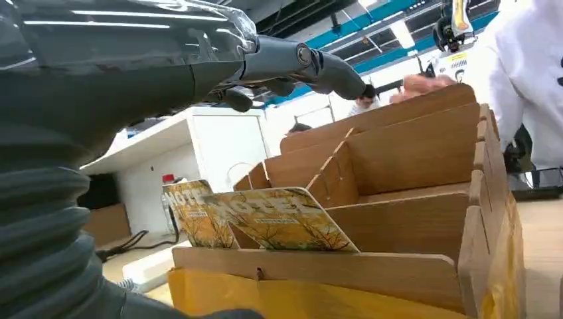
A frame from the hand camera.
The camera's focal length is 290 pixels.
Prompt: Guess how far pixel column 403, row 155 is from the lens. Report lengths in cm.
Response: Roughly 22.9 centimeters.

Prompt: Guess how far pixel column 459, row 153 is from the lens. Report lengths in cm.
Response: Roughly 20.7 centimeters.

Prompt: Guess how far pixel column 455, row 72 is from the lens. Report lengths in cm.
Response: Roughly 157.0 centimeters.

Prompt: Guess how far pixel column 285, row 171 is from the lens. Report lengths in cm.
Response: Roughly 31.0 centimeters.

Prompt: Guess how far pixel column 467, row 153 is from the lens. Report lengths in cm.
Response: Roughly 20.5 centimeters.

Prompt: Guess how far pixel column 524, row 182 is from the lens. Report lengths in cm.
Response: Roughly 36.9 centimeters.

